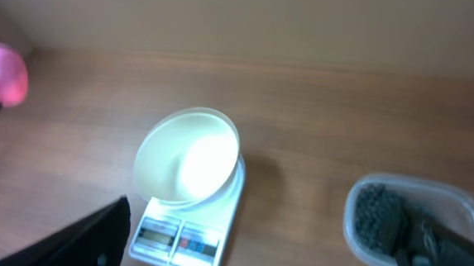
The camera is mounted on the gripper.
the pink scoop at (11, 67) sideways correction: Left: 298 millimeters.
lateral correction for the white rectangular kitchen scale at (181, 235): Left.
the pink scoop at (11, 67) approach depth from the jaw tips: 238 millimeters.
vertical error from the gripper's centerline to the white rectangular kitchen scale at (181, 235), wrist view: Down: 278 millimeters.
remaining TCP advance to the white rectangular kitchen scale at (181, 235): 235 millimeters.
